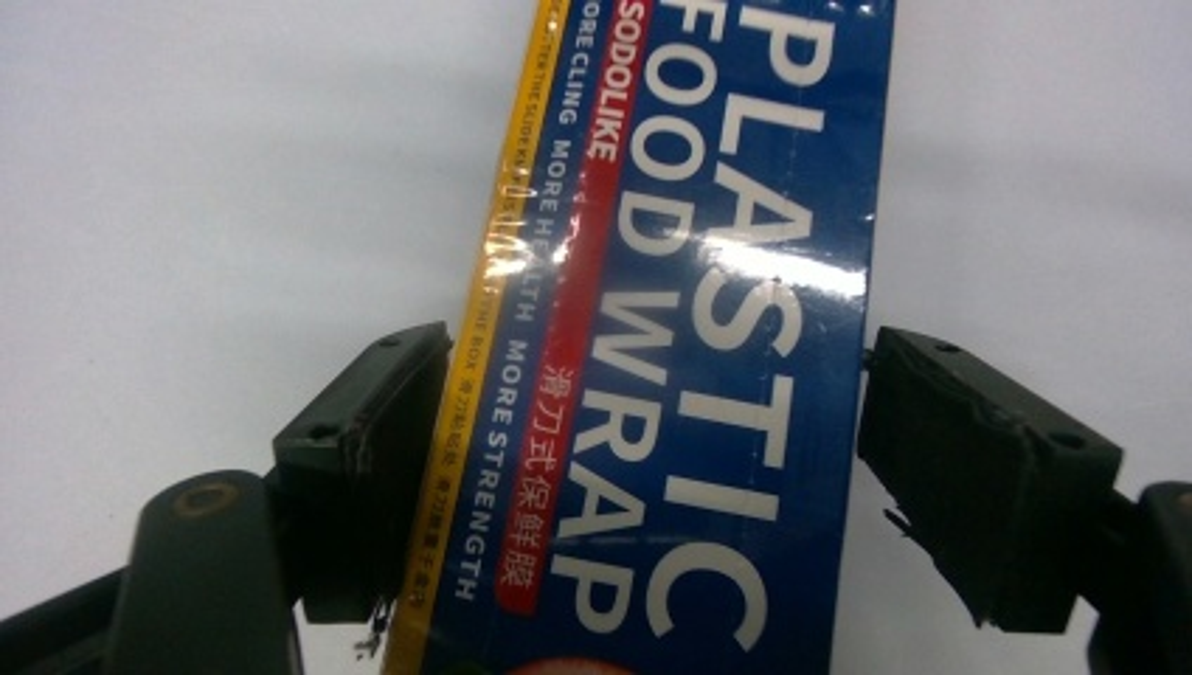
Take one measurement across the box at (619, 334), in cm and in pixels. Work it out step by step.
True span ~ 5.0 cm
Opposite edges: (469, 317), (862, 363)
Apparent span = sqrt((862 - 469)**2 + (363 - 317)**2) = 396 px
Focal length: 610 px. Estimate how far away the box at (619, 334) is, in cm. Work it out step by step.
Depth = focal length * true span / apparent span = 610 * 5.0 / 396 = 7.7 cm
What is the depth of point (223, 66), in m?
0.150
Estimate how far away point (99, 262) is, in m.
0.140
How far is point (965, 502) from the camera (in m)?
0.072
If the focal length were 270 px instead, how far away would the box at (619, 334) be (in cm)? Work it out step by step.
Depth = focal length * true span / apparent span = 270 * 5.0 / 396 = 3.4 cm
